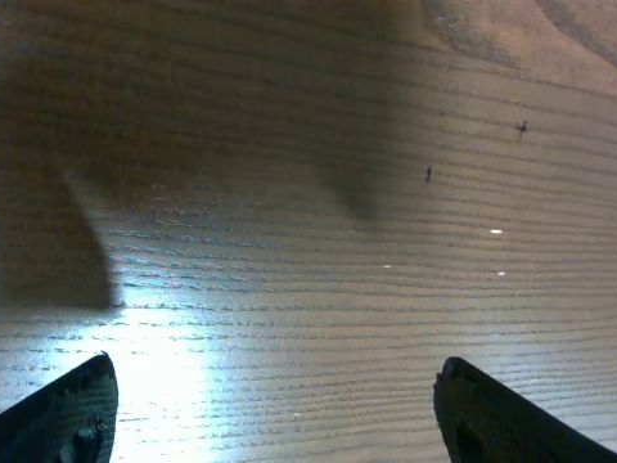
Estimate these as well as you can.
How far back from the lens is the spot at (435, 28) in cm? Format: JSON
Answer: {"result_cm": 12.0}
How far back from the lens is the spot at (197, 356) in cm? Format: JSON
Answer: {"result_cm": 11.5}
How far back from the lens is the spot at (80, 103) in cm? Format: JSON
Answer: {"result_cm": 8.8}
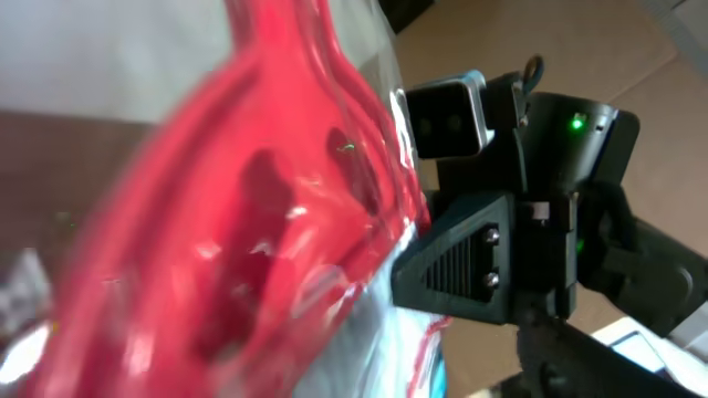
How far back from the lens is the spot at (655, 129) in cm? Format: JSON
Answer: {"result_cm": 69.2}
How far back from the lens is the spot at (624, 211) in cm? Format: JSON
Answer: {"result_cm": 23.7}
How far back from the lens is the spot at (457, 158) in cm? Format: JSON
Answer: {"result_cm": 20.4}
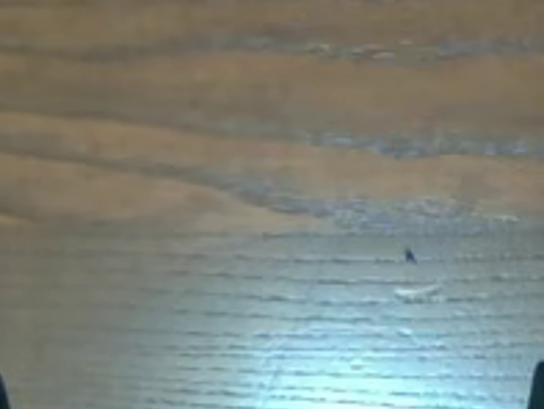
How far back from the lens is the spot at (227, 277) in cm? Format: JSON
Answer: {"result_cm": 26.6}
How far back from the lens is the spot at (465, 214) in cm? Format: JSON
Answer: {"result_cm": 24.0}
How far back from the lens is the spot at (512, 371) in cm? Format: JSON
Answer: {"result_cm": 24.3}
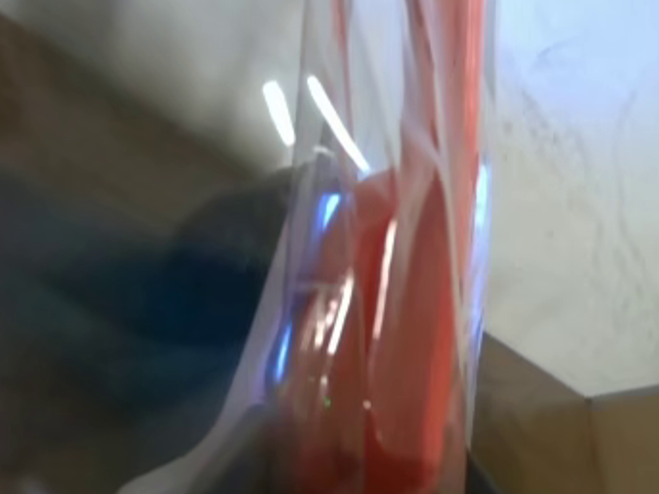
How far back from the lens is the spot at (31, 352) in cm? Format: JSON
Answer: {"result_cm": 20.6}
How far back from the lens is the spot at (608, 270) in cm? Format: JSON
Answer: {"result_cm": 50.4}
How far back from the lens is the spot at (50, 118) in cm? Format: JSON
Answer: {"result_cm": 24.0}
